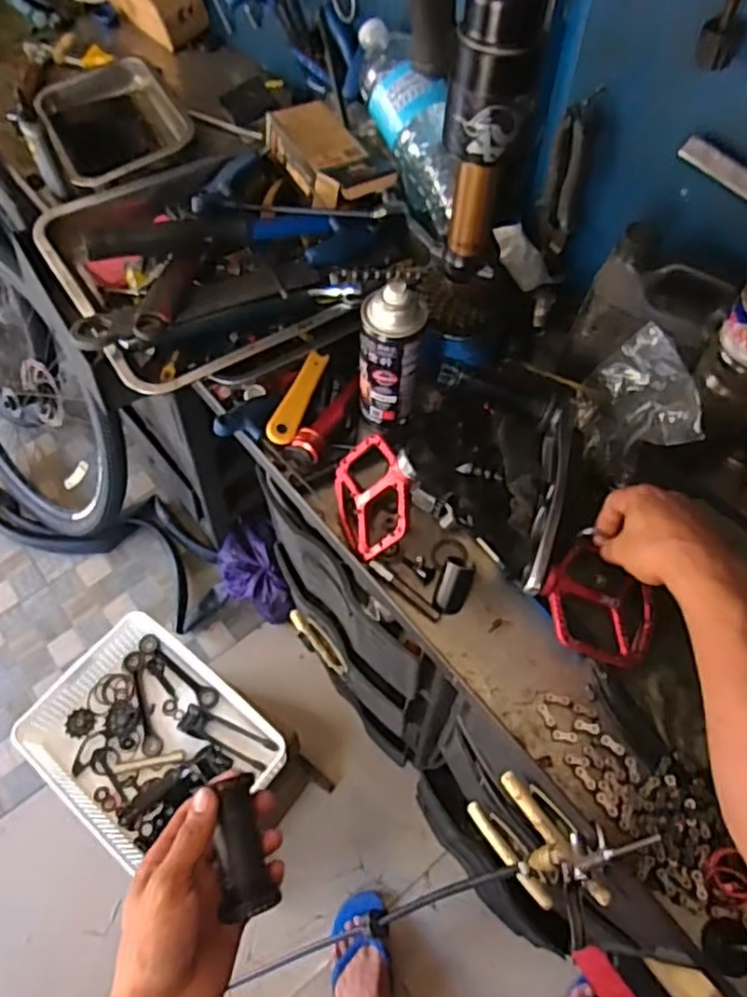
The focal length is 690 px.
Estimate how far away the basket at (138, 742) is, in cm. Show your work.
Edges: (112, 628), (265, 788)
Physical size ≈ 32.3 cm
Apparent size = √((265 − 112)² + (788 − 628)²) = 221 px
Distance from the camera = focal length × physical size / apparent size = 690 × 32.3 / 221 = 100.8 cm
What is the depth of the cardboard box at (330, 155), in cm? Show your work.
Edges: (291, 106), (365, 198)
Physical size ≈ 13.8 cm
Apparent size = √((365 − 291)² + (198 − 106)²) = 118 px
Distance from the camera = focal length × physical size / apparent size = 690 × 13.8 / 118 = 80.7 cm
